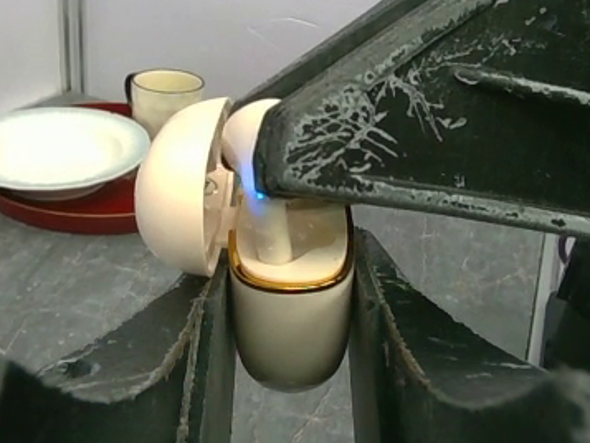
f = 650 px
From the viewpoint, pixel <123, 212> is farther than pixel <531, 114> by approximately 56.4 centimeters.
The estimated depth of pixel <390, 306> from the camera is 10.2 centimeters.
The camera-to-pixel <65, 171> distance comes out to 71.4 centimeters.
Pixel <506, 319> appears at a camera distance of 60.3 centimeters.
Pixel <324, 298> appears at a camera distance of 11.1 centimeters.
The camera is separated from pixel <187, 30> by 89.7 centimeters.
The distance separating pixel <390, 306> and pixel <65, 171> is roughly 67.2 centimeters.
